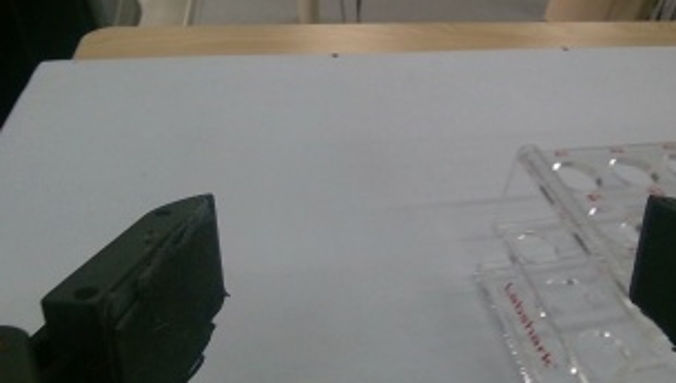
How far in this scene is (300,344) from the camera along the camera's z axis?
18.9 centimetres

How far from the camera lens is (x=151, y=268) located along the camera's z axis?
7.2 centimetres

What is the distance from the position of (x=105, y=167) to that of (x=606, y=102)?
0.332 meters

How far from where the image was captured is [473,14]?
7.207 feet

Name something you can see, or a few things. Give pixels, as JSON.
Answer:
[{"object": "empty rack", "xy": [592, 311]}]

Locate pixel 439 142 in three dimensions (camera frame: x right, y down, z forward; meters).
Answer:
(0.063, -0.030, 0.294)

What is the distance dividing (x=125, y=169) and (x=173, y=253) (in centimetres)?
20.5

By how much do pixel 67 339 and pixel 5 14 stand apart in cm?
130.6

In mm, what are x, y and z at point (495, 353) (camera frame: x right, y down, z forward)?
(64, 66, 188)

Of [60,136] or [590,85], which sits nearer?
[60,136]

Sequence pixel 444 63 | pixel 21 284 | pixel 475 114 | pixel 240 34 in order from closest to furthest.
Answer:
pixel 21 284, pixel 475 114, pixel 444 63, pixel 240 34

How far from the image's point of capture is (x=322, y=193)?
0.255 m

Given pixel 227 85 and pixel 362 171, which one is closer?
pixel 362 171

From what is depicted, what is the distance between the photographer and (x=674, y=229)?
0.084 m

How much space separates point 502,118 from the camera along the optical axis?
1.042ft

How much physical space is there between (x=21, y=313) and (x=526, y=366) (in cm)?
19.9

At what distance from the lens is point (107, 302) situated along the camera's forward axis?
0.208 feet

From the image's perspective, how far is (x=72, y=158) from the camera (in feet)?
0.883
